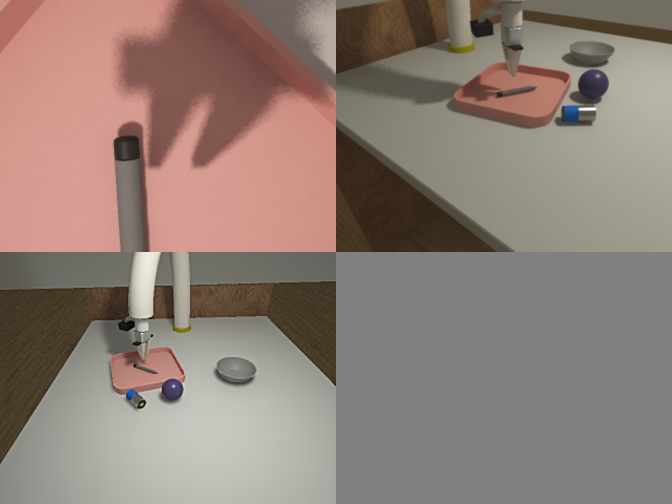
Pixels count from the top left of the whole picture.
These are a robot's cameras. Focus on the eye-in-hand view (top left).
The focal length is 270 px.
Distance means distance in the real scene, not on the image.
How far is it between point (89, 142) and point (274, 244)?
11.3cm

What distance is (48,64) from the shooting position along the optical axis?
0.135 meters

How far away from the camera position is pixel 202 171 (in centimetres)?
14.6

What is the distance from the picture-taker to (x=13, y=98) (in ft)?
0.449

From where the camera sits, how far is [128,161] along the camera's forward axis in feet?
0.428

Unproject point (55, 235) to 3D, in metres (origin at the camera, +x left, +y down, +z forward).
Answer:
(0.061, 0.059, 0.147)

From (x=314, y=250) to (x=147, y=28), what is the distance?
0.486 ft

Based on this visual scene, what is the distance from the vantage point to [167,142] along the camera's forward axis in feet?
0.469

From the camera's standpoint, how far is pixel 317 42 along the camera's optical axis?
142 mm

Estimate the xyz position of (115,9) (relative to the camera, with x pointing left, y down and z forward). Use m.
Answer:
(0.027, -0.060, 0.133)

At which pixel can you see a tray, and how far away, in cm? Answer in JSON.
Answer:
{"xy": [197, 117], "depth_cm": 14.2}

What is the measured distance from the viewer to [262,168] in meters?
0.147

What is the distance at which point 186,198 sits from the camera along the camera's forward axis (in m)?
0.147

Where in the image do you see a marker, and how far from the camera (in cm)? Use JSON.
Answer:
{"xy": [130, 206], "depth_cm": 13.3}

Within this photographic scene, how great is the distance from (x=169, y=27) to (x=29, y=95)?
81 mm
